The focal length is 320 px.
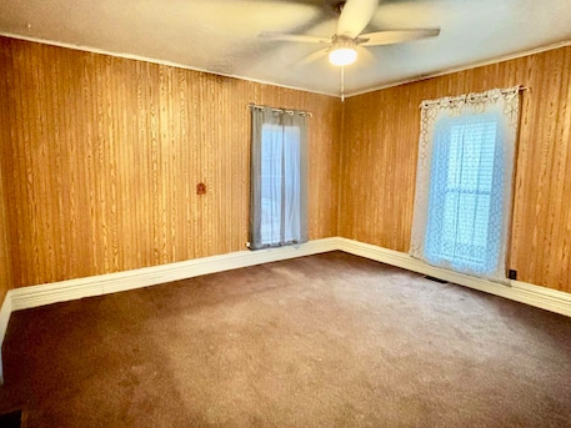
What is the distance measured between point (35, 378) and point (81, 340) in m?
0.45

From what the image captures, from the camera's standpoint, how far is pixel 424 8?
2245 mm

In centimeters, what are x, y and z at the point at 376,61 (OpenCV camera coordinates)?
(93, -159, 334)

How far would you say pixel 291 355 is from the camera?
2256 mm

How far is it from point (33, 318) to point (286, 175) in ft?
10.3

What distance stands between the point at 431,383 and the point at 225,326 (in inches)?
59.1

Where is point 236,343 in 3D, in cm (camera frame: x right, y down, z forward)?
(-37, 95, 237)

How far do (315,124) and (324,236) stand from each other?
68.1 inches

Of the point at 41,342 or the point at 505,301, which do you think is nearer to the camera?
the point at 41,342

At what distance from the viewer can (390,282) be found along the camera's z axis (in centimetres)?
375

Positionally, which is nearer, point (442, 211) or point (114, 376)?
point (114, 376)

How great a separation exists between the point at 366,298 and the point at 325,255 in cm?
163

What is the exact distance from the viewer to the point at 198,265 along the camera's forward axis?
3.83 meters

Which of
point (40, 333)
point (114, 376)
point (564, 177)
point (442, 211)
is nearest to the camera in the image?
point (114, 376)

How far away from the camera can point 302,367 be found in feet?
6.95

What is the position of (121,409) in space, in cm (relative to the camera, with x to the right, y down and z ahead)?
(-88, 104, 168)

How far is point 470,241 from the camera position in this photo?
142 inches

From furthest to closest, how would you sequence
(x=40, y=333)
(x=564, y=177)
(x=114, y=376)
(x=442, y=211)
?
(x=442, y=211) > (x=564, y=177) > (x=40, y=333) > (x=114, y=376)

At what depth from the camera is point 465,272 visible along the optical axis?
145 inches

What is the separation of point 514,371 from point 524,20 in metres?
2.52

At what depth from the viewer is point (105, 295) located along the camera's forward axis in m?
3.17

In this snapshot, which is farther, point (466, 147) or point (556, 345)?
point (466, 147)

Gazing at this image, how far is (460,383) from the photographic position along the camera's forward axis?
203 cm
